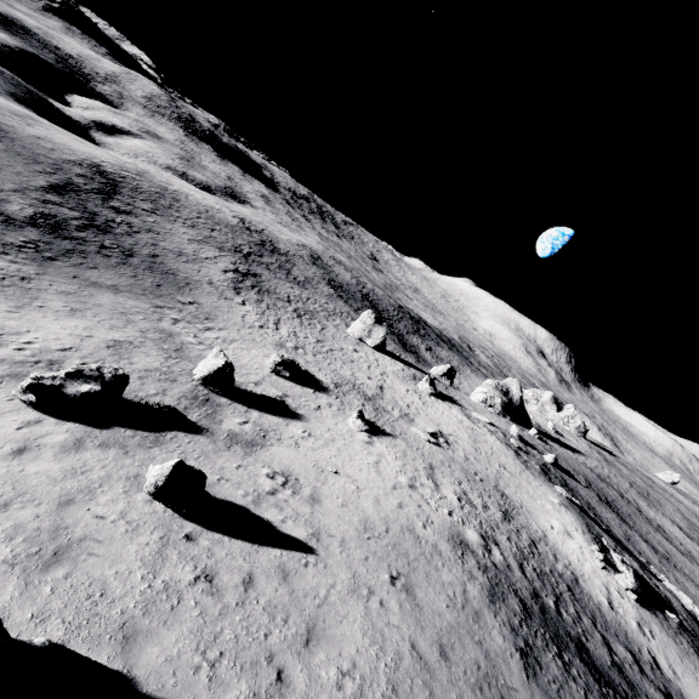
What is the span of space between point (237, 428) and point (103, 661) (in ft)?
39.0

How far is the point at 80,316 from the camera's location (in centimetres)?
2377

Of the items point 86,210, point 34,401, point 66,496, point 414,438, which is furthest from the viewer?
point 86,210

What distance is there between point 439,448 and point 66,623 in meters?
26.6

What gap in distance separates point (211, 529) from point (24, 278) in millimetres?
22694

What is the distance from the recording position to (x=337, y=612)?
1020 centimetres

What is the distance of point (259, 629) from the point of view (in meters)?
8.71

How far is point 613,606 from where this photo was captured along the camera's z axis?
20.9m

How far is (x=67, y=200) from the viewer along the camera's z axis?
3841cm

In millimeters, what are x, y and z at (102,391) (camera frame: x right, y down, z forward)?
(-9164, 1583, 14708)

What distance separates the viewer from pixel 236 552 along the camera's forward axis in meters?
10.6

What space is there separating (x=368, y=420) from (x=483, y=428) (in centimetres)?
1969

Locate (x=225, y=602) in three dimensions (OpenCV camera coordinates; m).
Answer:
(-2.83, 5.82, 8.93)

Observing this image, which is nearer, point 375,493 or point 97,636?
point 97,636

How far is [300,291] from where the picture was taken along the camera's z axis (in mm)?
63781

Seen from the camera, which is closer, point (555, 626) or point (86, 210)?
point (555, 626)

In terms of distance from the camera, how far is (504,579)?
54.0 feet

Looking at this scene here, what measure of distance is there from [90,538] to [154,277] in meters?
32.5

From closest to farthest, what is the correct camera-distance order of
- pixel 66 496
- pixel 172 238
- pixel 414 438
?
pixel 66 496 → pixel 414 438 → pixel 172 238

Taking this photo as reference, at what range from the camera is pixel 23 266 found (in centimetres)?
2577

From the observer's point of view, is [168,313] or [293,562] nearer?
[293,562]

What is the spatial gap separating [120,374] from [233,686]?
11843mm

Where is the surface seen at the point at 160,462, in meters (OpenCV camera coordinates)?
(-6.35, 3.86, 13.27)
